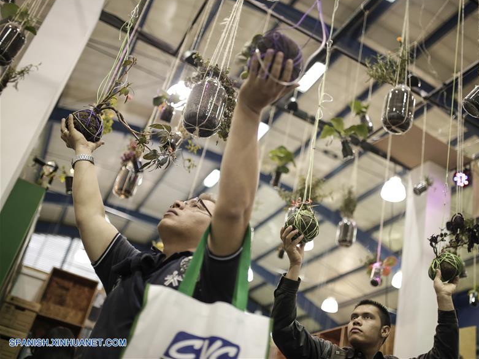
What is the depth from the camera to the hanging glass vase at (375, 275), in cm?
475.4
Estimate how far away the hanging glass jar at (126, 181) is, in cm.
444.1
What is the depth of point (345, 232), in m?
4.914
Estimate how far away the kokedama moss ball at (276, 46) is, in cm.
104.0
